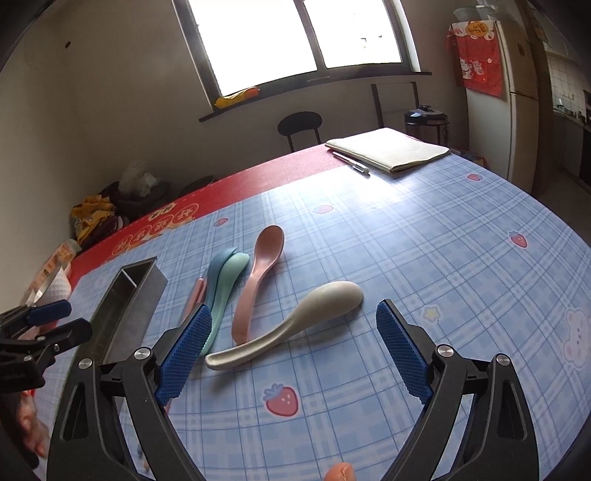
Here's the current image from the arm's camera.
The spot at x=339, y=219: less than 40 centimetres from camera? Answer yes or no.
Yes.
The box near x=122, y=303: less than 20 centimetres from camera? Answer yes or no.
No.
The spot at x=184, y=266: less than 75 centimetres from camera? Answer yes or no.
Yes.
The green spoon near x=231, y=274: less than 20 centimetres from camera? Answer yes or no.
No.
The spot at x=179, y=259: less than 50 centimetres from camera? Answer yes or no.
Yes.
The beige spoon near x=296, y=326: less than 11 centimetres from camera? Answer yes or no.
No.
